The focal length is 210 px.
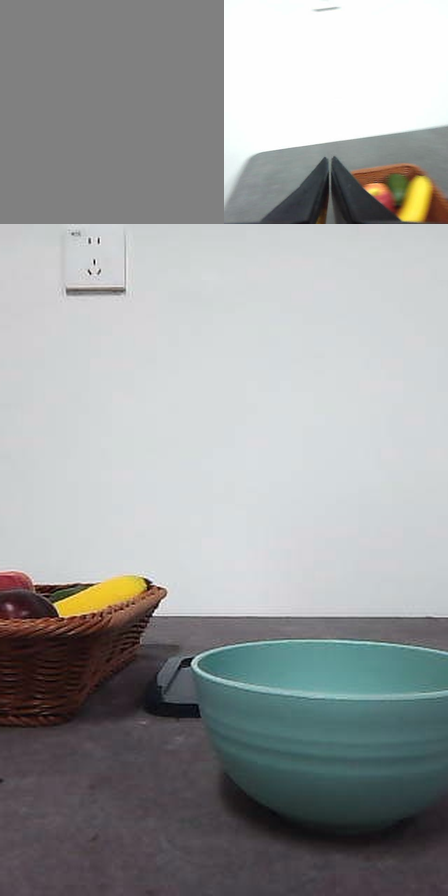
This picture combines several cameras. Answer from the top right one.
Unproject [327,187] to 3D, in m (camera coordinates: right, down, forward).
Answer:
(-0.004, 0.038, 0.106)

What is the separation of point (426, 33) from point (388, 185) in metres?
0.523

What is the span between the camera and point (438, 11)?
703 millimetres

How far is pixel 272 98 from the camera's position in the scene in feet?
2.370

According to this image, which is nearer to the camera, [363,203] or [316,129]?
[363,203]

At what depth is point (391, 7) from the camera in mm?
677

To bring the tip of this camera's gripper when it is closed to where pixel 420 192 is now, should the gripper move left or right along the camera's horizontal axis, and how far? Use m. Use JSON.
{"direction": "right", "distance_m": 0.179}

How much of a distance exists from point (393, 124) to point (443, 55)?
0.976 feet

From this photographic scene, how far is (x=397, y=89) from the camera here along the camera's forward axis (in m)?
0.778

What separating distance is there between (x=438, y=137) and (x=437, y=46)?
12.62 inches

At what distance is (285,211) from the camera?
0.236ft

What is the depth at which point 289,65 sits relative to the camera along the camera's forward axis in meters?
0.693

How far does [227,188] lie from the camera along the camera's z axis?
815 millimetres

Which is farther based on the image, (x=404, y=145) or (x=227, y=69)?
(x=404, y=145)

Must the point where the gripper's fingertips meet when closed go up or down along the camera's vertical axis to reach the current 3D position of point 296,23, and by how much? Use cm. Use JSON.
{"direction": "up", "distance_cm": 30.4}

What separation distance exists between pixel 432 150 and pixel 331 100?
14.81 inches

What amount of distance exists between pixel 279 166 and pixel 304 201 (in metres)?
0.674

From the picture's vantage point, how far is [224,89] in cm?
69.0

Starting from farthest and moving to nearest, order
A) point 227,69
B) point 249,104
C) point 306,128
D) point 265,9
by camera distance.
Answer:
point 306,128
point 249,104
point 227,69
point 265,9

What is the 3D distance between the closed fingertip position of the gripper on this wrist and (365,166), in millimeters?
565

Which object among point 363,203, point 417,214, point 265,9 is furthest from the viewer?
point 265,9

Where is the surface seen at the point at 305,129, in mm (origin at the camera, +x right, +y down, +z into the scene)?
(-113, 67, 782)

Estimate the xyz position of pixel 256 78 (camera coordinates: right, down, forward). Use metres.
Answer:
(-0.260, -0.111, 0.693)

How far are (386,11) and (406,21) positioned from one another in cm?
7.4

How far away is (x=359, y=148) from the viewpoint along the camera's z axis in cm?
76.4

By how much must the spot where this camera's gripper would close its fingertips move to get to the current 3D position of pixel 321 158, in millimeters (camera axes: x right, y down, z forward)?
(-47, 132, 604)

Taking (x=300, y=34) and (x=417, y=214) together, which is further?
(x=300, y=34)
